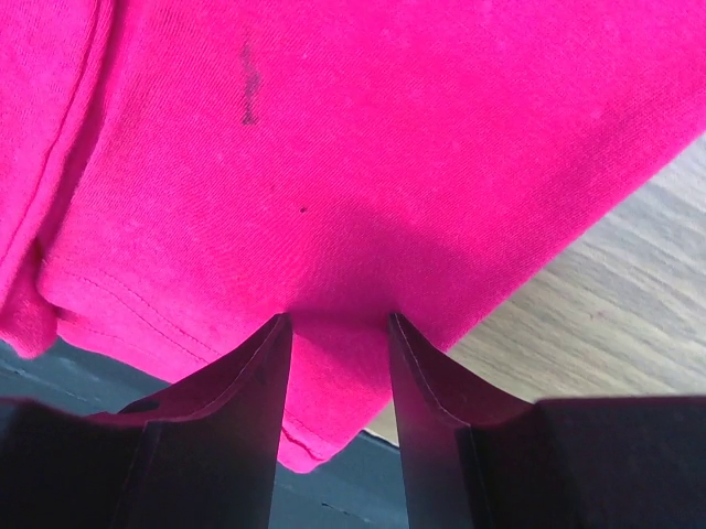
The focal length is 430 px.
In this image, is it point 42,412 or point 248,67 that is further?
point 248,67

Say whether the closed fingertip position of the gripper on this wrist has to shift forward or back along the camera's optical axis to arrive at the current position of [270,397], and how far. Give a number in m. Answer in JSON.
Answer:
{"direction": "back", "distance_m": 0.041}

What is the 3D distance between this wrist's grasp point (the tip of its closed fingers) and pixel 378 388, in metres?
0.031

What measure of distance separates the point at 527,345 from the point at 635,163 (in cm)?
6.8

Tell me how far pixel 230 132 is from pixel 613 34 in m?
0.094

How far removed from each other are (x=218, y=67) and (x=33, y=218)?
79 millimetres

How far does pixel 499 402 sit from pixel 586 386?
0.330ft

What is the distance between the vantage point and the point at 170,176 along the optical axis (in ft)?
0.411

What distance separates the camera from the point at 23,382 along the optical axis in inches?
8.35

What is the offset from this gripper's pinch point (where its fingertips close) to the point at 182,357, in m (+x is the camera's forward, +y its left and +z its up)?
(0.017, 0.061, -0.015)

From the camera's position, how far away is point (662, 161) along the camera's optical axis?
0.345 feet

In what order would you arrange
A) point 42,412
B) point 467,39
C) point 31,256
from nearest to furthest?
point 42,412 → point 467,39 → point 31,256

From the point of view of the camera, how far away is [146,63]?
10.8cm

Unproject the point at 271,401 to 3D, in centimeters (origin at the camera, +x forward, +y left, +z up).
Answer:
(11.0, 2.1, -3.4)

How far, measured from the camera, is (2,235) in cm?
13.7

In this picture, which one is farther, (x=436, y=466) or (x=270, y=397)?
(x=270, y=397)

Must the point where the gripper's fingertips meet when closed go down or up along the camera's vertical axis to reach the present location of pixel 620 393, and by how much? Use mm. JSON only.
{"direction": "down", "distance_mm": 26}

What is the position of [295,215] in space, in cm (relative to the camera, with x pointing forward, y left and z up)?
(12.7, 1.8, 1.5)

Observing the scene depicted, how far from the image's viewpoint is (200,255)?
139 mm

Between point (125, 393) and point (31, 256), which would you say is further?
point (125, 393)

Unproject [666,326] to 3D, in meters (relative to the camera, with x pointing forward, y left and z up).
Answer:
(0.134, -0.097, -0.019)

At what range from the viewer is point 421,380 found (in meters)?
0.088

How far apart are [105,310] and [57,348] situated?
0.064 metres

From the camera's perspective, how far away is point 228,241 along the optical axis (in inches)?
5.31

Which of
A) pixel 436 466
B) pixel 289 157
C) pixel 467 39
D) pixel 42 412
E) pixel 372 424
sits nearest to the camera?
pixel 42 412

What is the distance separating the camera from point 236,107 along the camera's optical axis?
11.3cm

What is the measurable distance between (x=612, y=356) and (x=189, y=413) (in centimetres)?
13.6
